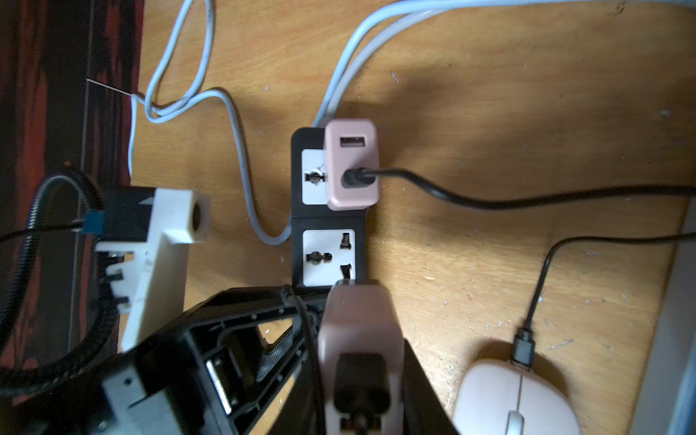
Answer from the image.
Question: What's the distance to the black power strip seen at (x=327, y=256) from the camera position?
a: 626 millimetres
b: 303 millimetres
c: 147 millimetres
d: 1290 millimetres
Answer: c

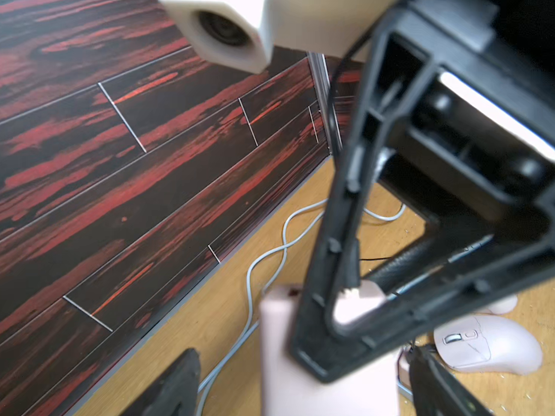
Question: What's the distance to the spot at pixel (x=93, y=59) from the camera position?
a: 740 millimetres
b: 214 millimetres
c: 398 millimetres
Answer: c

